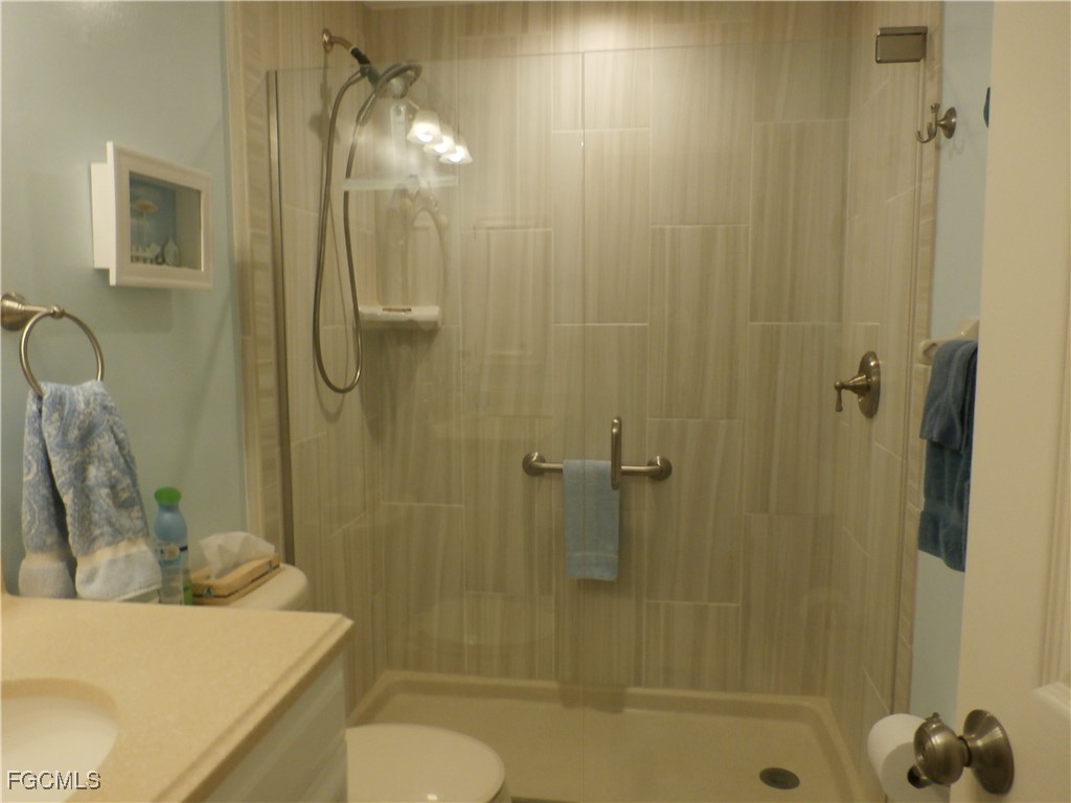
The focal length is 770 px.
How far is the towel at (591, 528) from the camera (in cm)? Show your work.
Opposite edges: (591, 459), (591, 580)
Real size ≈ 38.9 cm
Size in the image = 580 - 459 = 121 px
Distance from the camera = focal length · real size / size in the image = 770 · 38.9 / 121 = 247.5 cm
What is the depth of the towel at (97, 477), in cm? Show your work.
Opposite edges: (92, 379), (92, 601)
Real size ≈ 34.4 cm
Size in the image = 601 - 379 = 222 px
Distance from the camera = focal length · real size / size in the image = 770 · 34.4 / 222 = 119.3 cm
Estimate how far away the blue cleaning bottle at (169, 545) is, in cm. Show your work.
Opposite edges: (167, 487), (174, 604)
Real size ≈ 20.8 cm
Size in the image = √((174 - 167)² + (604 - 487)²) = 117 px
Distance from the camera = focal length · real size / size in the image = 770 · 20.8 / 117 = 136.9 cm
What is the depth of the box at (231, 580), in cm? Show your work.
Opposite edges: (190, 584), (280, 566)
Real size ≈ 19.6 cm
Size in the image = √((280 - 190)² + (584 - 566)²) = 92 px
Distance from the camera = focal length · real size / size in the image = 770 · 19.6 / 92 = 164.0 cm
